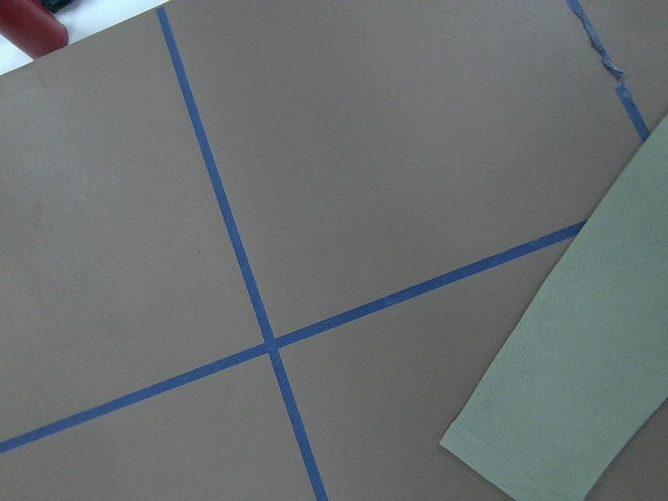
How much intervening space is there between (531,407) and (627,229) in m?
0.184

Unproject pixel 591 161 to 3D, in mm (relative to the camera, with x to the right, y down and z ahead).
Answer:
(241, -86, 455)

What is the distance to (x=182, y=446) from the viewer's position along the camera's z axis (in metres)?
0.458

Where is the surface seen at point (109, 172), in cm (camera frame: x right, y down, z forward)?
(-24.0, -8.6, 51.7)

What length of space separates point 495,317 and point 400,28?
308 mm

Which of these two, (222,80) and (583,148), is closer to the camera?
(583,148)

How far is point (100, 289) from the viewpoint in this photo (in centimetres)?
49.5

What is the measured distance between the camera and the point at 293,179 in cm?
49.0

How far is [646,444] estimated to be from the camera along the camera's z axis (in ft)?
1.343

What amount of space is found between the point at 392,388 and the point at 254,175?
0.818 feet

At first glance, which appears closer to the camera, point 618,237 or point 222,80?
point 618,237

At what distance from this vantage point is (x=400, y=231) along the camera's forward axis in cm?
46.7

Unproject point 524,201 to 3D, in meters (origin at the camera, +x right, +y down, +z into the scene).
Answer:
(0.178, -0.048, 0.456)

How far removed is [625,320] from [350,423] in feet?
0.857

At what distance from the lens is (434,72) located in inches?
19.28

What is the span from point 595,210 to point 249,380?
0.358m

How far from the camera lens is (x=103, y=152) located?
0.522m

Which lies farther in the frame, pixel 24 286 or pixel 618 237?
pixel 24 286

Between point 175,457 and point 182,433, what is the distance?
0.88 inches

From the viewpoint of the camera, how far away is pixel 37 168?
52.9 cm

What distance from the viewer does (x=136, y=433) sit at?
0.466 m
